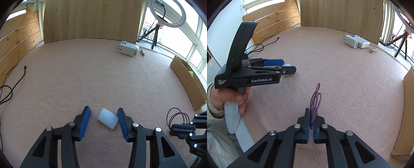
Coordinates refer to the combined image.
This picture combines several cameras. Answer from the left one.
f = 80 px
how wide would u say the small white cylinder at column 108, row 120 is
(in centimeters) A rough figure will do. It measures about 2 cm.
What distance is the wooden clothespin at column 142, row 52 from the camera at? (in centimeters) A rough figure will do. It's 28 cm away.
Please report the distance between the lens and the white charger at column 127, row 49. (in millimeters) I'd estimate 244 mm.
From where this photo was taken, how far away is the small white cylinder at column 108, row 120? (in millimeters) Roughly 110 mm.
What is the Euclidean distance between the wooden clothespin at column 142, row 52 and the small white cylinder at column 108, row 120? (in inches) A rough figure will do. roughly 12 in
